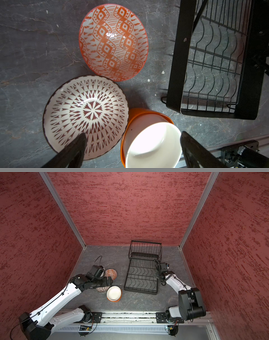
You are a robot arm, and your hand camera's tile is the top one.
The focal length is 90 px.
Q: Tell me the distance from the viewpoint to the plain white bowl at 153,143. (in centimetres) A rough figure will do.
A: About 19cm from the camera.
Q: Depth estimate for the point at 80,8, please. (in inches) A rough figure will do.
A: It's 8in away.
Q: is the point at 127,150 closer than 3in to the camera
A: no
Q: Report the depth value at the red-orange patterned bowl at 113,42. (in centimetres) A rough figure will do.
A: Somewhere near 20cm.
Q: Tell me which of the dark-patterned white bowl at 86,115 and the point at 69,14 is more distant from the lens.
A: It would be the point at 69,14.
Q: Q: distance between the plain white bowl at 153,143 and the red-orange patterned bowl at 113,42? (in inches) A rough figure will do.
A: approx 8in
